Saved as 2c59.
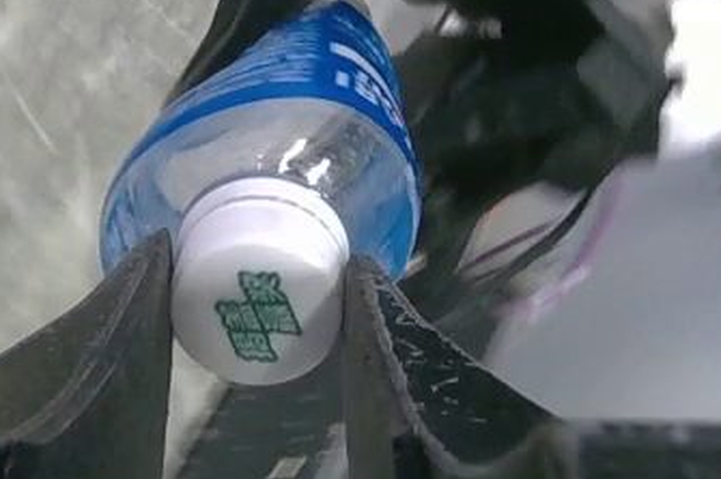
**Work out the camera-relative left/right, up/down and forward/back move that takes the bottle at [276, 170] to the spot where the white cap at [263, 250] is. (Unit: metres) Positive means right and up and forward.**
(-0.001, -0.012, -0.020)

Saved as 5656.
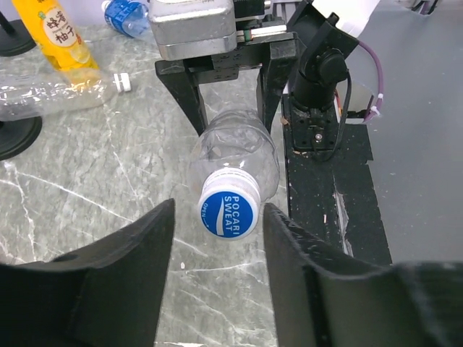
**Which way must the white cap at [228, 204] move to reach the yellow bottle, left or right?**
left

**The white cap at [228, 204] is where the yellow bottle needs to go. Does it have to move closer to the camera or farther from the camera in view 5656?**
closer

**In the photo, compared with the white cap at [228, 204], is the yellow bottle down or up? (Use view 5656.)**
up

